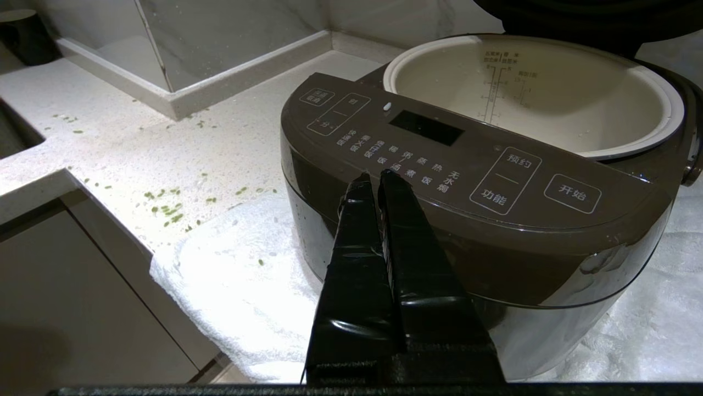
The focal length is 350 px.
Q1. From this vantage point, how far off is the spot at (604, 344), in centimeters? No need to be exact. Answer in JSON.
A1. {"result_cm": 29}

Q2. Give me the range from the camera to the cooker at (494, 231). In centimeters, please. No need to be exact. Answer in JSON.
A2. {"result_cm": 16}

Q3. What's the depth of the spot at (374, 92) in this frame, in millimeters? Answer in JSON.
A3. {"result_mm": 235}

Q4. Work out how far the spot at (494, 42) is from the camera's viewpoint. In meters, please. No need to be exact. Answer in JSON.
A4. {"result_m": 0.38}

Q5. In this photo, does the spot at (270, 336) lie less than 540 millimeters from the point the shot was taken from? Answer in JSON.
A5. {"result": true}

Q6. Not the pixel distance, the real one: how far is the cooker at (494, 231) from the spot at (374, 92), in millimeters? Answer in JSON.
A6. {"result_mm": 126}

